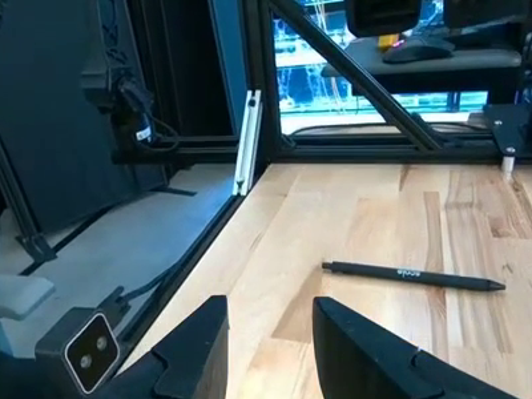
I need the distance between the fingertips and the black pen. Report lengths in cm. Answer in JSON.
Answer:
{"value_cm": 29.5}
